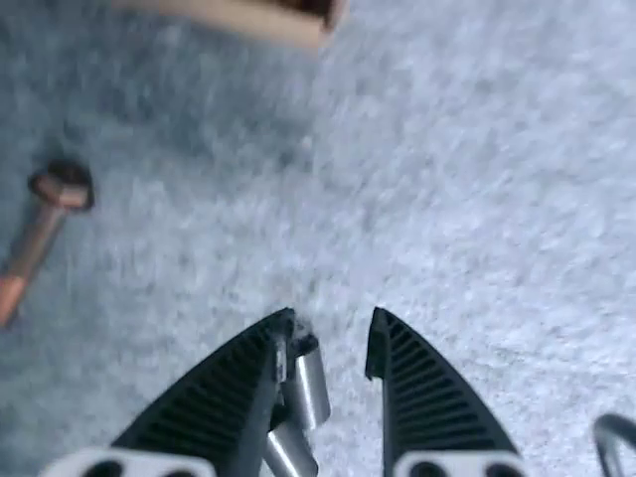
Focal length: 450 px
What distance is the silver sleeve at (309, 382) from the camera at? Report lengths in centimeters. Close to 16.9 centimeters.
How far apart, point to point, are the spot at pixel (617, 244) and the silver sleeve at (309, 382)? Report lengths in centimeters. The distance is about 12.5 centimeters.
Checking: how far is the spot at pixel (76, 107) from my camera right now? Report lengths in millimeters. Approximately 151 millimeters.
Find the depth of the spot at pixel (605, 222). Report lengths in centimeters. The depth is 16.3 centimeters.
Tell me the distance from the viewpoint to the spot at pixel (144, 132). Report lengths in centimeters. Close to 15.4 centimeters.
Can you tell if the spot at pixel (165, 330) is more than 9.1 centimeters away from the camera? yes
